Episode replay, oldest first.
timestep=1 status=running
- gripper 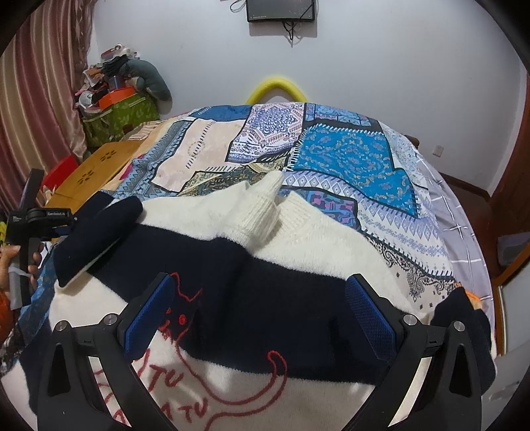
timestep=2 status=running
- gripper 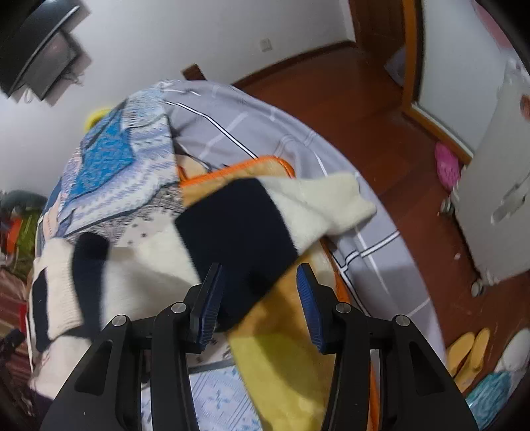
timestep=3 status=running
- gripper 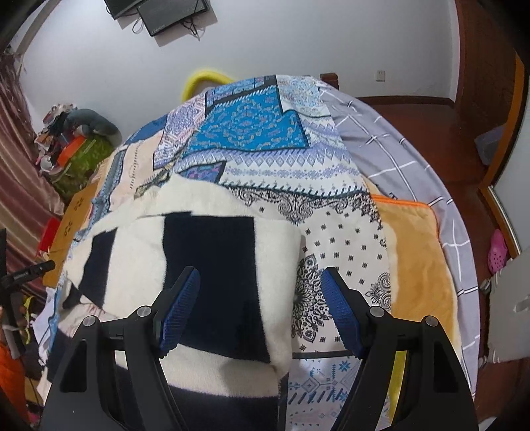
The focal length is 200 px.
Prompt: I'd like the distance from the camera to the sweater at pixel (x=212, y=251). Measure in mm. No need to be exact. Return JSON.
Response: {"value_mm": 199}

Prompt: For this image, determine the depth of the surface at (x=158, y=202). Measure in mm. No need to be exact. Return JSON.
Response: {"value_mm": 268}

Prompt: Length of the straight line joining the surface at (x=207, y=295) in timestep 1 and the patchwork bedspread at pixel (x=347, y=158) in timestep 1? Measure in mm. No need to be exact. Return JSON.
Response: {"value_mm": 388}

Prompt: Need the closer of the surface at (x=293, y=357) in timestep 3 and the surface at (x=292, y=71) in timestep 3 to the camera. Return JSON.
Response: {"value": "surface at (x=293, y=357) in timestep 3"}

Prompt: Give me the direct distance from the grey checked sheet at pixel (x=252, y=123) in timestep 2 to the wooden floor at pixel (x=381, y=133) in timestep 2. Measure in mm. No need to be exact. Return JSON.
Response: {"value_mm": 804}

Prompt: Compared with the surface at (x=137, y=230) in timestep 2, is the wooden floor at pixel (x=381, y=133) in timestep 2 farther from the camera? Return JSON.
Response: {"value": true}

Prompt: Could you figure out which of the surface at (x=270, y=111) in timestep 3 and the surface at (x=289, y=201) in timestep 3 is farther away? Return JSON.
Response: {"value": "surface at (x=270, y=111) in timestep 3"}

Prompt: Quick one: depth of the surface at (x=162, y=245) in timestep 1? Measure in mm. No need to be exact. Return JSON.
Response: {"value_mm": 208}

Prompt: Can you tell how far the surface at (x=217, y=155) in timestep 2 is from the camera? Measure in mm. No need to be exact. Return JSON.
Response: {"value_mm": 282}

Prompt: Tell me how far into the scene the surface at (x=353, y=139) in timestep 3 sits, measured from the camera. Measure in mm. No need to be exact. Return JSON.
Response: {"value_mm": 356}

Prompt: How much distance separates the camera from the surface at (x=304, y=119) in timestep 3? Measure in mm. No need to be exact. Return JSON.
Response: {"value_mm": 377}

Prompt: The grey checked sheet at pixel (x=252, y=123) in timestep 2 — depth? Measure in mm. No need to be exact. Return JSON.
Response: {"value_mm": 270}

